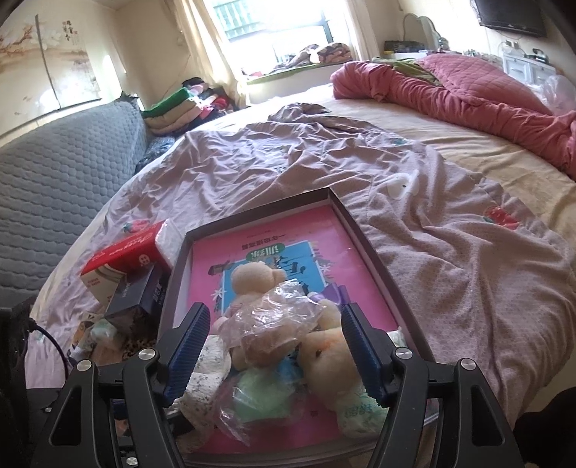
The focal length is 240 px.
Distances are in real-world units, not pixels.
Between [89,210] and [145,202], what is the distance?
19.78 inches

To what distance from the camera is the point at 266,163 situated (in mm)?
542

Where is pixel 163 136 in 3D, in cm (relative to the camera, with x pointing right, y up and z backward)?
(-96.8, 78.2, -156.4)

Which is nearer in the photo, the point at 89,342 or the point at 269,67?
the point at 89,342

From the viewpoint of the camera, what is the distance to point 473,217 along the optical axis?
238 mm

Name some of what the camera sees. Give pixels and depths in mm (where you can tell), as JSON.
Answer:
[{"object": "grey headboard", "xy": [53, 166]}, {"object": "bagged plush", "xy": [275, 326], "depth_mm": 136}, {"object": "rumpled pink quilt", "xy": [470, 97]}]

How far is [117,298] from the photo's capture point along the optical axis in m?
0.222

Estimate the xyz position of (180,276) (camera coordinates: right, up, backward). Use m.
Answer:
(-0.136, -0.052, -0.274)

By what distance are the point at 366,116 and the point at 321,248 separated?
0.620 meters

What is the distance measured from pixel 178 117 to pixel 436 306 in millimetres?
1997

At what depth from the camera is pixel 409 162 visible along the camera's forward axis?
35.8 centimetres

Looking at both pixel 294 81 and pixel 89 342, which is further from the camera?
pixel 294 81

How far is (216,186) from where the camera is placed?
0.530 meters

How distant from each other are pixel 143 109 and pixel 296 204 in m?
2.078

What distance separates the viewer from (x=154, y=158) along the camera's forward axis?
3.939 feet

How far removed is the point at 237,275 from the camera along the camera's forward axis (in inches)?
8.65

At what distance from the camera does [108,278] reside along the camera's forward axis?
26.2cm

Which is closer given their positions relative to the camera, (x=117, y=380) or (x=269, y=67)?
(x=117, y=380)
